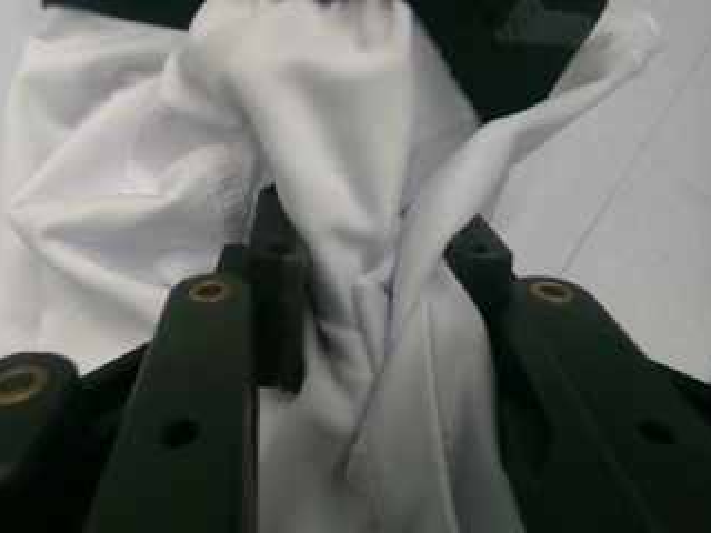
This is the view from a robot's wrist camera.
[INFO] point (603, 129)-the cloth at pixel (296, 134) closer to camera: The cloth at pixel (296, 134).
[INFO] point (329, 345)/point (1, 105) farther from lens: Point (1, 105).
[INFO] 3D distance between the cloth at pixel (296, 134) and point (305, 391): 4.9 centimeters.
